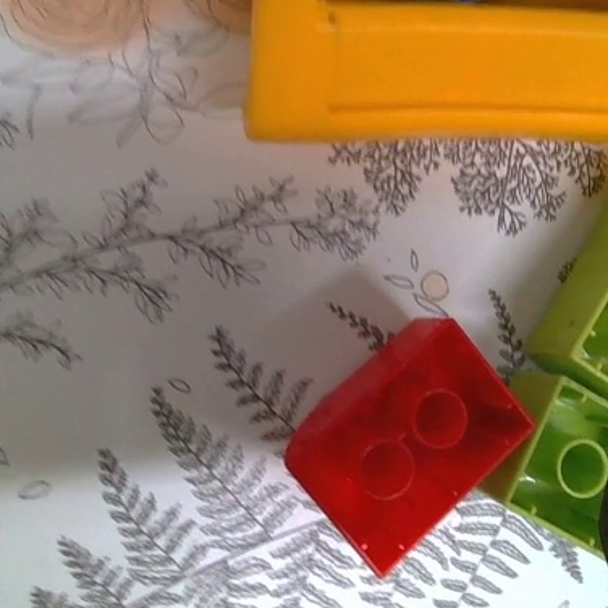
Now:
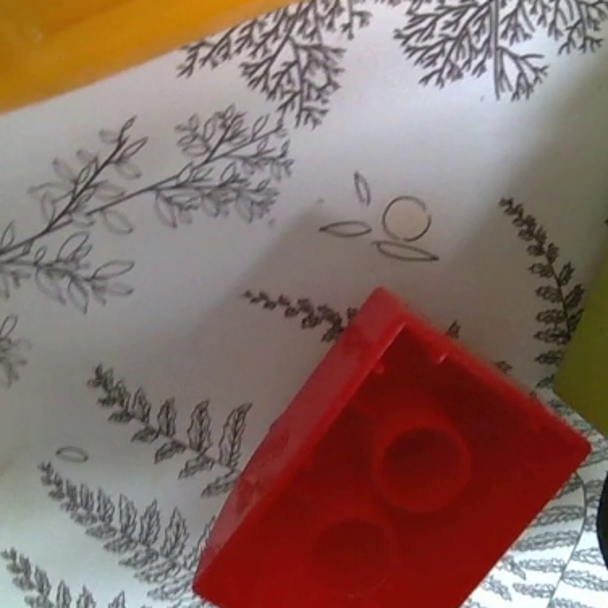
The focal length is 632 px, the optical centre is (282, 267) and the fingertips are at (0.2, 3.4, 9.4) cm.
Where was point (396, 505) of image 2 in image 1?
[419, 440]
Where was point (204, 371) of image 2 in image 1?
[287, 349]
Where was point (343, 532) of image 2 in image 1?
[383, 452]
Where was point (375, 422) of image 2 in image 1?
[417, 384]
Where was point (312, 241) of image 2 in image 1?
[378, 283]
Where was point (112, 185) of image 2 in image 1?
[268, 213]
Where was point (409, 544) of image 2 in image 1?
[421, 469]
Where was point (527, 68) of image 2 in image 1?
[516, 220]
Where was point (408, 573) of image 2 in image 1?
[417, 488]
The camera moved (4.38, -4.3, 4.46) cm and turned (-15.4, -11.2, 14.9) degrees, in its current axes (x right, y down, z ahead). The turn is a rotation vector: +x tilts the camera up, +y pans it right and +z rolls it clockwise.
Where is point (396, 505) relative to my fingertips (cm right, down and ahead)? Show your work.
Match in image 1: (419, 440)
Lens distortion: small
Without the rotation = (419, 440) rotated by (15.4, 11.2, -14.9) degrees = (569, 214)
Shift in y = 214 - 505 = -291 px
Pixels from centre = 214 - 267 = -53 px
Depth = (focal length × move down - pixels from centre × move ahead) / shift = (632 × (-4.3) - (-53) × 4.46) / (-291) = (-2717.6 - (-236.38)) / (-291) = -2481.22 / (-291) = 8.5 cm
Right of the camera = (x - centre x) × depth / focal length = (396 - 282) × 8.5 / 632 = 1.5 cm
Down from the camera = (y - centre y) × depth / focal length = (505 - 267) × 8.5 / 632 = 3.2 cm
Offset = (right, down, depth) - fingertips = (1.5, 3.2, 8.5) - (0.2, 3.4, 9.4) = (1.3, -0.2, -0.9) cm
Would closing now pinch that exact spot? yes
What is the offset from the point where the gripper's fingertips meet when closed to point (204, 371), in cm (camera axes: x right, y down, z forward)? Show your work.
Match in image 1: (287, 349)
Lens distortion: small
Without the rotation = (287, 349) rotated by (15.4, 11.2, -14.9) degrees = (411, 159)
Shift in y = 159 - 371 = -212 px
Pixels from centre = 159 - 267 = -108 px
Depth = (focal length × move down - pixels from centre × move ahead) / shift = (632 × (-4.3) - (-108) × 4.46) / (-212) = (-2717.6 - (-481.68)) / (-212) = -2235.92 / (-212) = 10.5 cm
Right of the camera = (x - centre x) × depth / focal length = (204 - 282) × 10.5 / 632 = -1.3 cm
Down from the camera = (y - centre y) × depth / focal length = (371 - 267) × 10.5 / 632 = 1.7 cm
Offset = (right, down, depth) - fingertips = (-1.3, 1.7, 10.5) - (0.2, 3.4, 9.4) = (-1.5, -1.7, 1.1) cm
Would closing now pinch that exact spot? no
